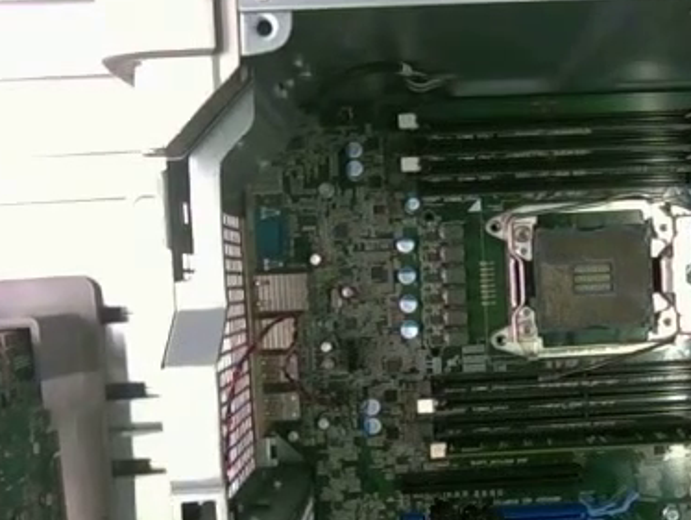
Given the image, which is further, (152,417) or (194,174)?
(152,417)

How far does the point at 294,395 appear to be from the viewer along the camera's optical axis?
1.129 ft

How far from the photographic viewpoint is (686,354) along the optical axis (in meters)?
0.343

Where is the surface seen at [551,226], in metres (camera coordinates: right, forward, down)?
(0.101, 0.351, -0.016)

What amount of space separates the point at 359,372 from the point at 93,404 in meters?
0.139

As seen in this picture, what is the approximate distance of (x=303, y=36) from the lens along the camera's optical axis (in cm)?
23.0

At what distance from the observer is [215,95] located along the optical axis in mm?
219

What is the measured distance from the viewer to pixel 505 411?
348mm

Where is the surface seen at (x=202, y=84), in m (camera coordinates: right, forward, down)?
(-0.040, 0.218, -0.050)

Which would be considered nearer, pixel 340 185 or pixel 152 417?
pixel 340 185

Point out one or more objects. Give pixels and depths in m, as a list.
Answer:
- open processor socket (588,280): 0.347 m
- motherboard (581,337): 0.347 m
- gpu (17,502): 0.327 m

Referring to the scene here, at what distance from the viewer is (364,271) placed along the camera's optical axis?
35.9 centimetres

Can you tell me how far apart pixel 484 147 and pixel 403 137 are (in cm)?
4.0

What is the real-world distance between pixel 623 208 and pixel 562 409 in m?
0.104

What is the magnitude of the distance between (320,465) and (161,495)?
9.0cm

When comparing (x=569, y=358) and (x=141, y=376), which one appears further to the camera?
(x=141, y=376)

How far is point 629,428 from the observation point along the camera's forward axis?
34.2 centimetres

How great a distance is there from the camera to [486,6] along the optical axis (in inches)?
8.48
